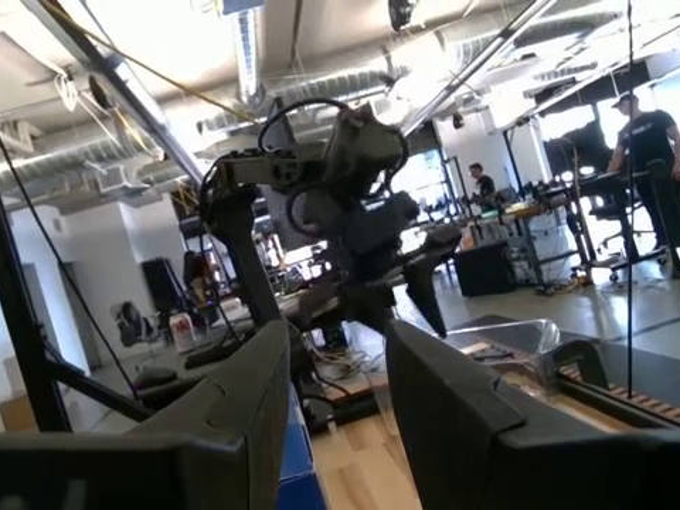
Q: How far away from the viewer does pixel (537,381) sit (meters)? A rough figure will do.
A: The camera sees pixel (537,381) at a depth of 0.58 m.
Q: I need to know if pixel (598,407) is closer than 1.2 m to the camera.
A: yes
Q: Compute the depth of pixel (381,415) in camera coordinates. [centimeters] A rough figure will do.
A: Pixel (381,415) lies at roughly 72 cm from the camera.
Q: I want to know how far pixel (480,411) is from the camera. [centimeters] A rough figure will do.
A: Pixel (480,411) is at a depth of 7 cm.
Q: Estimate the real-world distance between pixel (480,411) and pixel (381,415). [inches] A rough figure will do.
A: The real-world distance between pixel (480,411) and pixel (381,415) is approximately 27 in.
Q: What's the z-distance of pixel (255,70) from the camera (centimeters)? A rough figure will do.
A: From the lens, pixel (255,70) is about 365 cm away.
